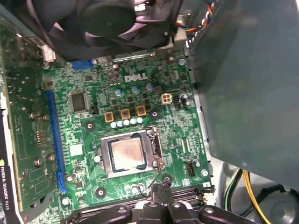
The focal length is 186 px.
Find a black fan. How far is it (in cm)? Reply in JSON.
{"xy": [108, 21], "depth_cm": 11.8}
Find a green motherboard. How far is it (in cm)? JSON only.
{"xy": [98, 135], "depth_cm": 21.0}
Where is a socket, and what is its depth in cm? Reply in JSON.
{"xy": [129, 155], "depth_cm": 20.4}
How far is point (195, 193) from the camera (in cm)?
20.3
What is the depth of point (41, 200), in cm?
16.4
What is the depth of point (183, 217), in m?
0.090
